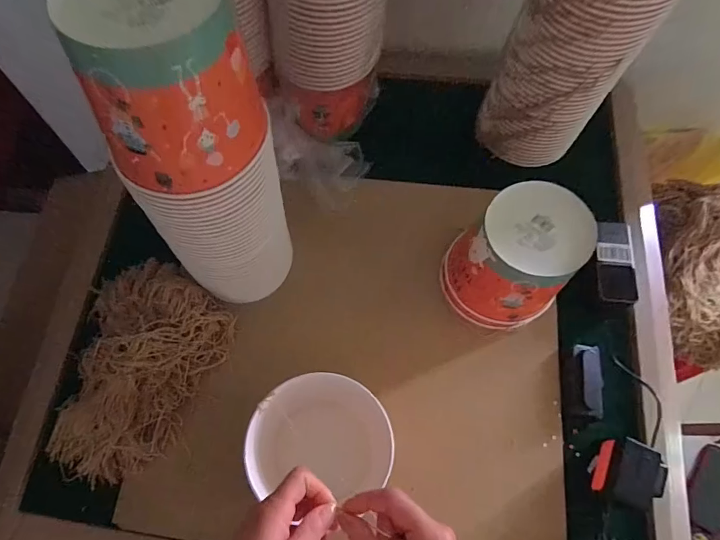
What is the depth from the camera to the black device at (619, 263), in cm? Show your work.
Opposite edges: (611, 222), (618, 303)
Actual size parallel to the image plane ≈ 11.9 cm
Size in the image = √((618 - 611)² + (303 - 222)²) = 81 px
Focal length ≈ 420 px
Depth = focal length × actual size / size in the image = 420 × 11.9 / 81 = 61.7 cm
